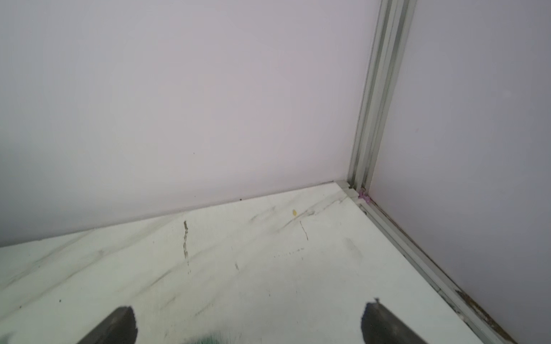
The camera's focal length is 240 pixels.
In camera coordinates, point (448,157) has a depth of 34.4 cm.
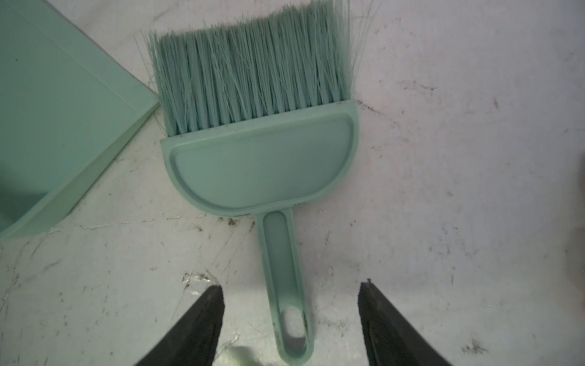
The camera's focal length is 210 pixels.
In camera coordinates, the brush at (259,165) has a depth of 13.0 cm.
